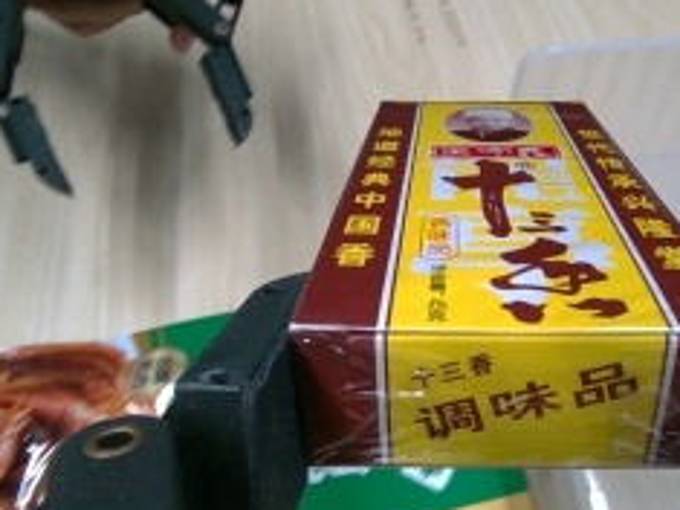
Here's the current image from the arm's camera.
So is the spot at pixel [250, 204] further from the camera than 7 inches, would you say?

yes

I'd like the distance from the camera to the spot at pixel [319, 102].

37.3 centimetres

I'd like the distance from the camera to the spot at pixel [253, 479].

7.1 centimetres

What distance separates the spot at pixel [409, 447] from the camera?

8.3 centimetres

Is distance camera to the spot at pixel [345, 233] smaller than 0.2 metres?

yes

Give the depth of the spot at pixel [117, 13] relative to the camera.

30.5 centimetres

